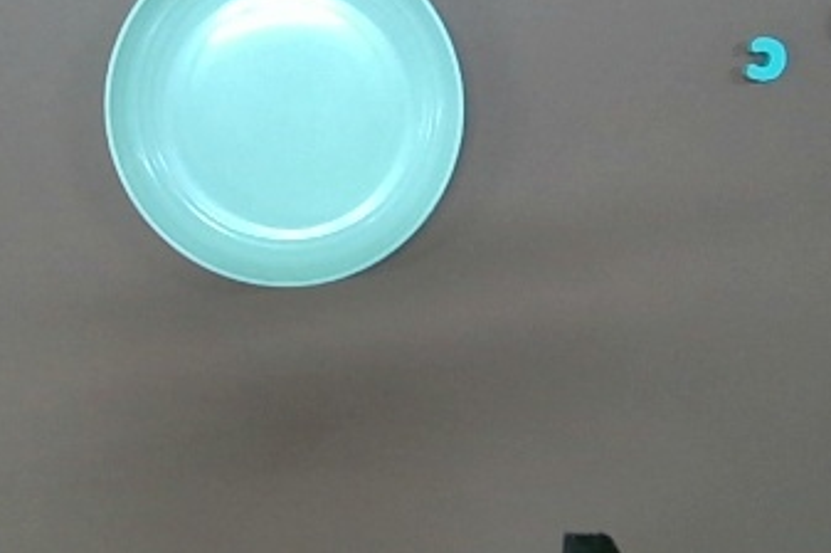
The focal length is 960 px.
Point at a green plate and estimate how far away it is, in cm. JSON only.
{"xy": [282, 82], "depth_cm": 54.3}
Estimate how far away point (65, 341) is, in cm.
57.2
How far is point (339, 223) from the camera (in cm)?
55.2
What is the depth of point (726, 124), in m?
0.55
